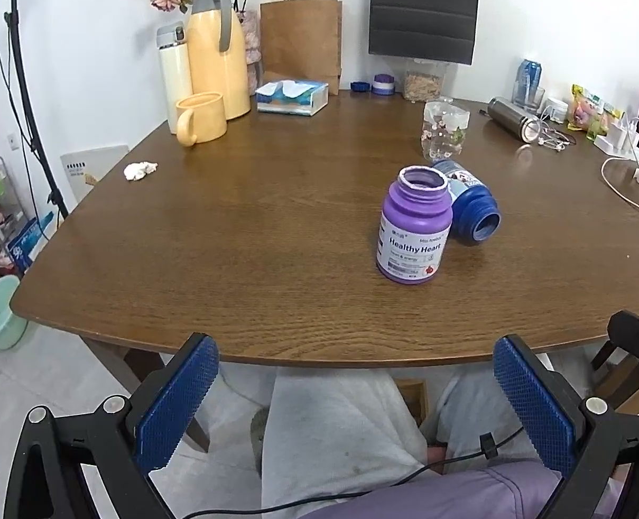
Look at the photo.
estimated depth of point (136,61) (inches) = 31
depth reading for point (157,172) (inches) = 19
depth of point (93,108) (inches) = 35
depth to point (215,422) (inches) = 34
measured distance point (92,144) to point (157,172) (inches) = 33
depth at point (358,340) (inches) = 10
